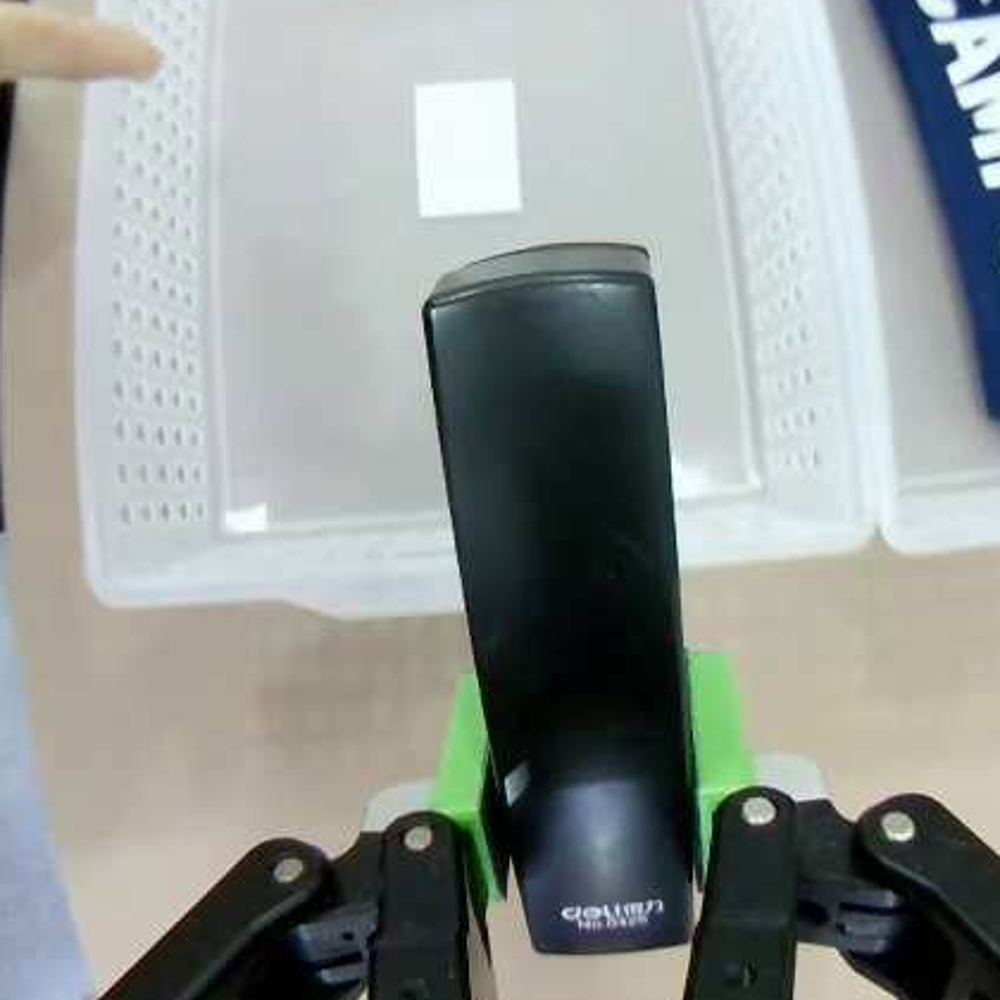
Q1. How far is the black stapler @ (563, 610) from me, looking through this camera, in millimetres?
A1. 105 mm

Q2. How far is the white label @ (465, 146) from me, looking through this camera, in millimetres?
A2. 291 mm

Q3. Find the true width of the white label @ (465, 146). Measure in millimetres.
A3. 36 mm

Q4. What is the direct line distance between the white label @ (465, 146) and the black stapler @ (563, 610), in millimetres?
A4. 230 mm

